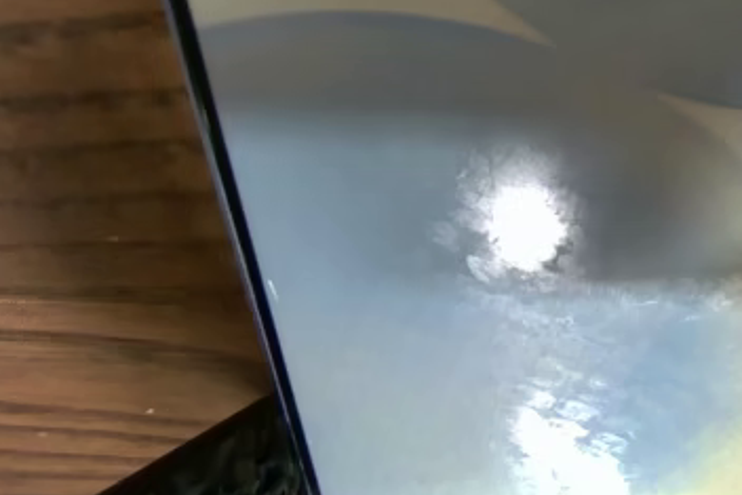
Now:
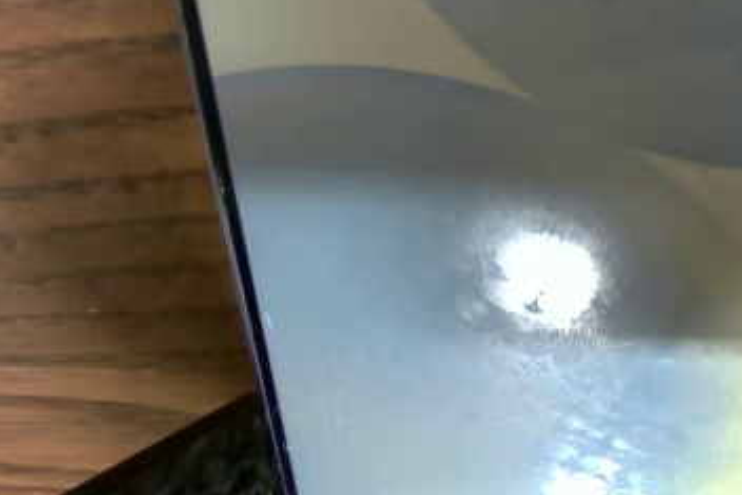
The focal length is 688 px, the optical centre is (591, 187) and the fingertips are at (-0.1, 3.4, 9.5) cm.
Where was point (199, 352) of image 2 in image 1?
[228, 289]
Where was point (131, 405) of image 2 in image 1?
[151, 342]
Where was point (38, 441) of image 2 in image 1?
[47, 379]
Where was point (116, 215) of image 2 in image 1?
[146, 133]
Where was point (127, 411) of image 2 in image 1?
[146, 349]
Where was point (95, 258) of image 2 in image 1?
[117, 181]
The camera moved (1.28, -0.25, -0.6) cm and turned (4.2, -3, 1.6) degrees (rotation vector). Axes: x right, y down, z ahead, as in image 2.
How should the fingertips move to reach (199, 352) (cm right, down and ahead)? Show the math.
Same point in image 1: (228, 289)
Lens distortion: small
With the camera's turn undone = (228, 289) rotated by (-4.2, 3, -1.6) degrees = (272, 347)
Shift in x = 272 − 199 = 73 px
Pixels from centre = 272 − 591 = -319 px
Depth = (focal length × move right − pixels from centre × move ahead) / shift = (688 × 1.28 − (-319) × (-0.6)) / 73 = (880.64 − 191.4) / 73 = 689.24 / 73 = 9.4 cm
Right of the camera = (x − centre x) × depth / focal length = (199 − 591) × 9.4 / 688 = -5.4 cm
Down from the camera = (y − centre y) × depth / focal length = (352 − 187) × 9.4 / 688 = 2.3 cm
Offset = (right, down, depth) − fingertips = (-5.4, 2.3, 9.4) − (-0.1, 3.4, 9.5) = (-5.3, -1.1, -0.1) cm
Between the fingers? no
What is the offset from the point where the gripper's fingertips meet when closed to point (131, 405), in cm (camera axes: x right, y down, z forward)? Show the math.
Same point in image 1: (151, 342)
Lens distortion: small
With the camera's turn undone = (151, 342) rotated by (-4.2, 3, -1.6) degrees = (197, 402)
Shift in x = 197 − 131 = 66 px
Pixels from centre = 197 − 591 = -394 px
Depth = (focal length × move right − pixels from centre × move ahead) / shift = (688 × 1.28 − (-394) × (-0.6)) / 66 = (880.64 − 236.4) / 66 = 644.24 / 66 = 9.8 cm
Right of the camera = (x − centre x) × depth / focal length = (131 − 591) × 9.8 / 688 = -6.6 cm
Down from the camera = (y − centre y) × depth / focal length = (405 − 187) × 9.8 / 688 = 3.1 cm
Offset = (right, down, depth) − fingertips = (-6.6, 3.1, 9.8) − (-0.1, 3.4, 9.5) = (-6.5, -0.3, 0.3) cm
Between the fingers? no
